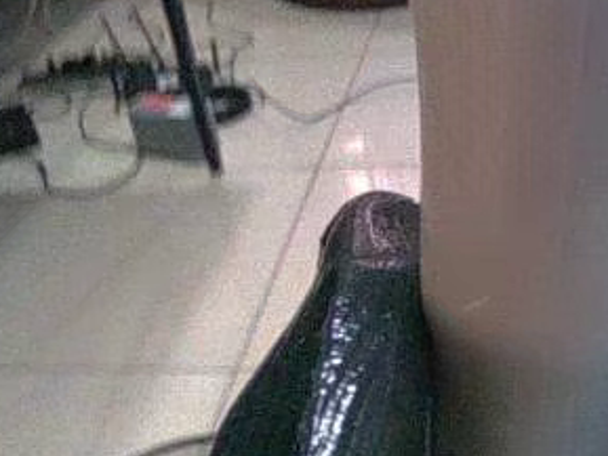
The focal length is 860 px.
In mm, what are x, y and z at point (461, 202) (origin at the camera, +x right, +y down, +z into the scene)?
(12, -2, 63)

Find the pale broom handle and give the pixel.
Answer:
(590, 78)

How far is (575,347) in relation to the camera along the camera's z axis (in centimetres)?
6.3

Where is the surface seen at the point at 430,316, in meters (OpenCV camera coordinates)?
(0.011, 0.007, 0.071)

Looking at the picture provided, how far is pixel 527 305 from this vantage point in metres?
0.062

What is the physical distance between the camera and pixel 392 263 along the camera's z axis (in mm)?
75

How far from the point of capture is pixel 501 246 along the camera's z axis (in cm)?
6.1

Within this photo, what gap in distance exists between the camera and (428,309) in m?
0.072

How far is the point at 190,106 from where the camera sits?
1510mm

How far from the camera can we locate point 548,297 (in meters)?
0.061

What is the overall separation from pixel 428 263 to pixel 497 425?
14 mm

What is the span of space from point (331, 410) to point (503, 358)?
14 mm

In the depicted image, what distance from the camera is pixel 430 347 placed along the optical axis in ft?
0.232

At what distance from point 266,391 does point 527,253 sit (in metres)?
0.024
